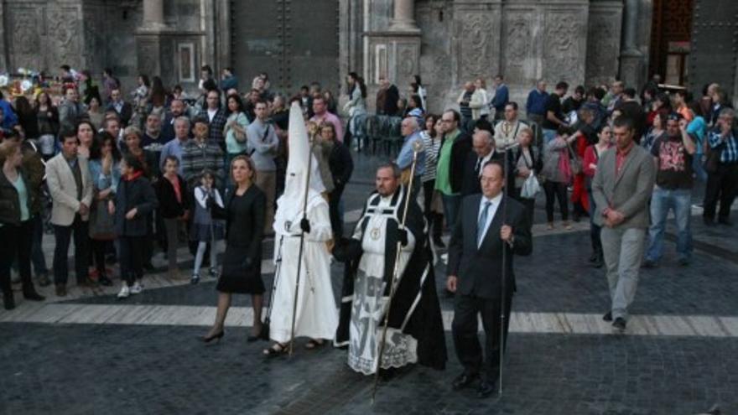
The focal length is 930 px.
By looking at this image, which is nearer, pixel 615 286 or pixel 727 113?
pixel 615 286

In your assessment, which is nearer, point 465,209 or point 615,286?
point 465,209

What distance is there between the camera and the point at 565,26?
21031 mm

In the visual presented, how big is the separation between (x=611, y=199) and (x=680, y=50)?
1840 centimetres

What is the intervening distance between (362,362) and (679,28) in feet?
65.5

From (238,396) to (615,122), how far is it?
4306 millimetres

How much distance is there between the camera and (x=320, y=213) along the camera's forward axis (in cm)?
780

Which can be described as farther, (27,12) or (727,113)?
(27,12)

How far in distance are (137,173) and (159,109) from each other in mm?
5068

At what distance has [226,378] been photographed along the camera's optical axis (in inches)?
293

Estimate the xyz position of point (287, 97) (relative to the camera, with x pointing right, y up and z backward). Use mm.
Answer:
(-2136, 2870, -24422)

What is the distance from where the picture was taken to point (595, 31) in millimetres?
21906

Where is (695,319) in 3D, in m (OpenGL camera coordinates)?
(3.13, -1.07, -8.95)

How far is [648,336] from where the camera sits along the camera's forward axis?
8.40 m

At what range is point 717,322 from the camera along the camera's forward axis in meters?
8.82

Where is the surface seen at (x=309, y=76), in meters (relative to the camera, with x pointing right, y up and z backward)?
(-1.54, 3.41, -24.39)

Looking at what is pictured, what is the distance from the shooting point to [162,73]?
2392 centimetres

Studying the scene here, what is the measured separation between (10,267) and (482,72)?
46.0 feet

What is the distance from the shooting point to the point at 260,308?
8.23 metres

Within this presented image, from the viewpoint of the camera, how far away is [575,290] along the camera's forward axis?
32.7 feet

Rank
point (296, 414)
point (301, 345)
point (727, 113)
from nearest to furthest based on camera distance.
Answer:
point (296, 414)
point (301, 345)
point (727, 113)

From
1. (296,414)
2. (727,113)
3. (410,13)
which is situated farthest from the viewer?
(410,13)

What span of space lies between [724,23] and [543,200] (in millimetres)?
9579
